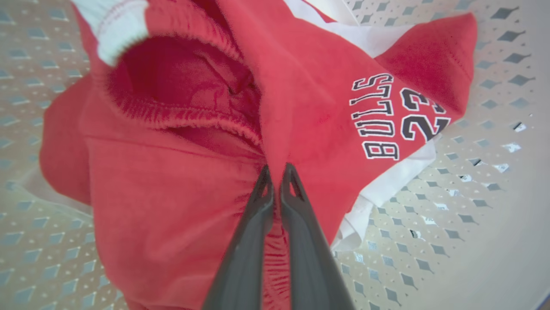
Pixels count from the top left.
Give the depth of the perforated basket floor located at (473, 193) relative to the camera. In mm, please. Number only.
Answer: 118
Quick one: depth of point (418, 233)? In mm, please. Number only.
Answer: 127
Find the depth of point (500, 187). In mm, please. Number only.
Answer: 108
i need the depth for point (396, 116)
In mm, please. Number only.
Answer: 129
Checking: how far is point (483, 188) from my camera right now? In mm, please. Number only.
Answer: 114
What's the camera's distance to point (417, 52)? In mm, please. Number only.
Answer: 131
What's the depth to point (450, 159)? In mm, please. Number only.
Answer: 134
